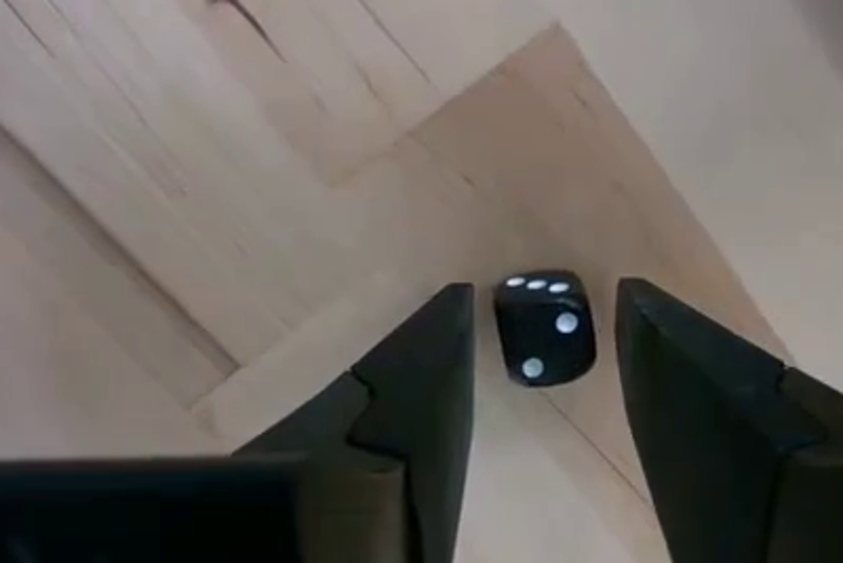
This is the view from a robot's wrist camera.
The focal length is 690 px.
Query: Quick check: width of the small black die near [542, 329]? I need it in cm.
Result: 1.4
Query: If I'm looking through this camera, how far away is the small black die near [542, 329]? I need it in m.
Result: 0.100
